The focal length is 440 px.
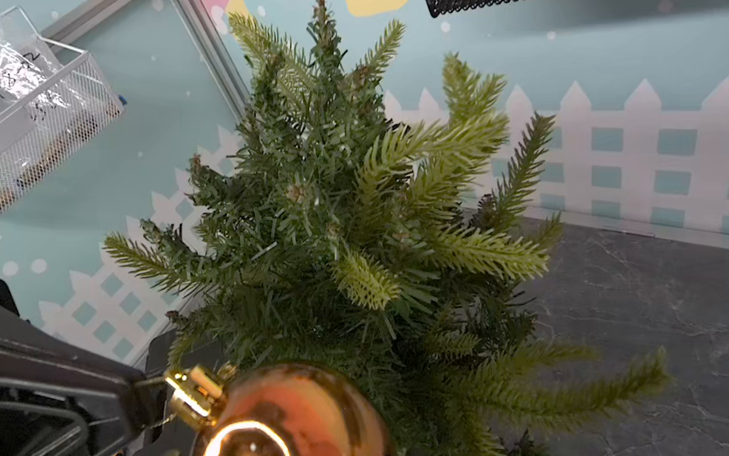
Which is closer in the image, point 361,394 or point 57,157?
point 361,394

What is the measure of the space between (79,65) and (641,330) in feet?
2.18

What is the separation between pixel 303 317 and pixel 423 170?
0.10 metres

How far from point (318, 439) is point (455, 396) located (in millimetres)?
199

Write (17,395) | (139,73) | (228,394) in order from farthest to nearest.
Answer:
(139,73) → (17,395) → (228,394)

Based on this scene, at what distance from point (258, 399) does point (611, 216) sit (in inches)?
24.25

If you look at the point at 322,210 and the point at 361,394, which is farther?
the point at 322,210

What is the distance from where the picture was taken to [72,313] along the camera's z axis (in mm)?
653

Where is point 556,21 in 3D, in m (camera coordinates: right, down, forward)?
(0.190, -0.196, 0.488)

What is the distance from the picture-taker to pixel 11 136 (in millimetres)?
438

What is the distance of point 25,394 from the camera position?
0.12 meters

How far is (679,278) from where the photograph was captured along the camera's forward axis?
50.5 centimetres

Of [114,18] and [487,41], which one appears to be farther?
[114,18]

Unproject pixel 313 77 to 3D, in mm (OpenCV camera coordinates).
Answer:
(-26, -68, 214)

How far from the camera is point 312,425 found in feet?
0.26

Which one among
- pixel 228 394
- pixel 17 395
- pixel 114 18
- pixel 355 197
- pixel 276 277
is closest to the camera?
pixel 228 394

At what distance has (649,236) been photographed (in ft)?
1.85

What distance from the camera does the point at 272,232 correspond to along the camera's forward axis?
0.21 meters

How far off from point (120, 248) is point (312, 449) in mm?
245

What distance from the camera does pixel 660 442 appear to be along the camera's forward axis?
408mm

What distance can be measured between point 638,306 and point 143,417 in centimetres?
50.7

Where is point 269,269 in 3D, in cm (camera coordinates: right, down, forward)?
(-5.0, 2.0, 21.9)

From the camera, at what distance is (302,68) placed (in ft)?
0.70
